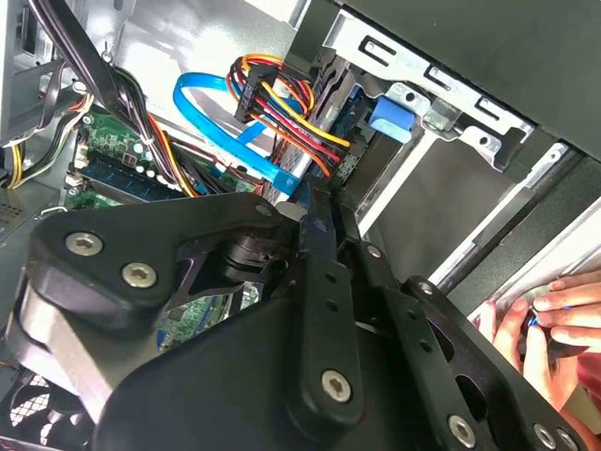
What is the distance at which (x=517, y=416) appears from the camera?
0.261 feet

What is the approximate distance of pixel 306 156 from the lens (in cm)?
16.9

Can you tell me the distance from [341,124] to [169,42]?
0.623 feet

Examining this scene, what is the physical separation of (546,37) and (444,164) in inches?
5.11

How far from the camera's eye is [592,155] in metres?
0.133

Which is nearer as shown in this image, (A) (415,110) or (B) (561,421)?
(B) (561,421)

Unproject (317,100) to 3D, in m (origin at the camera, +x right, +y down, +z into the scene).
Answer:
(0.011, -0.068, 0.204)

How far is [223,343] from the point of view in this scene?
0.224 feet

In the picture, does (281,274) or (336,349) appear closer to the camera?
(336,349)

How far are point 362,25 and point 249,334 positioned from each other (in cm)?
9.9

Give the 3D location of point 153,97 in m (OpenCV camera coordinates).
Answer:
(-0.117, -0.102, 0.298)

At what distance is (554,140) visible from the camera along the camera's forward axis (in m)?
0.134

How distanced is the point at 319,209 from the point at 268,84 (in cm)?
5.8

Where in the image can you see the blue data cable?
(211, 130)

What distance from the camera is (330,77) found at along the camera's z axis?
0.207 m

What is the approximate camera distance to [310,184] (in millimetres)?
145

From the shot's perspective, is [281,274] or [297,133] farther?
[297,133]

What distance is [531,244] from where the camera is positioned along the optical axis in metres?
0.155
